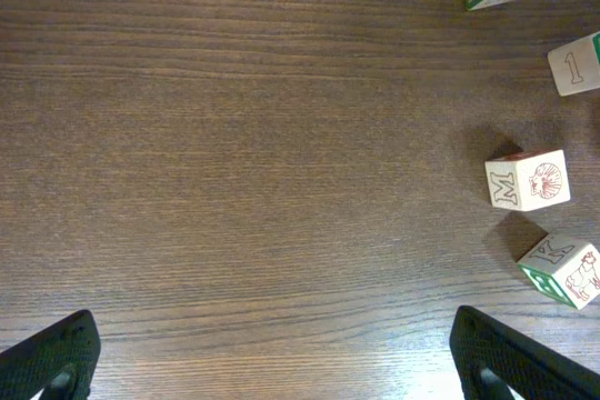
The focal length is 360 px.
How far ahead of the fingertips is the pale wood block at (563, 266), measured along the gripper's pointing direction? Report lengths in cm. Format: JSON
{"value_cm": 10.3}
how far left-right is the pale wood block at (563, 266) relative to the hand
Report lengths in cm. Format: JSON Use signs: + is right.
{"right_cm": 17.0}
